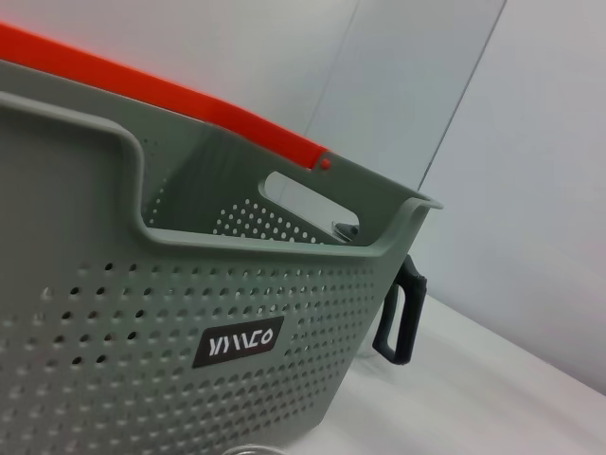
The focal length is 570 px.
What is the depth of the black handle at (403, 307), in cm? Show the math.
Real span ≈ 9.7 cm
Edges: (389, 360), (414, 267)
Span in pixels = √((414 − 389)² + (360 − 267)²) = 96 px
Depth = focal length × real span / span in pixels = 570 × 9.7 / 96 = 57.6 cm
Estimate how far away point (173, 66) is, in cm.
50.7
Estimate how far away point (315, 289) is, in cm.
32.6
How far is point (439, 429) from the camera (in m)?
0.53
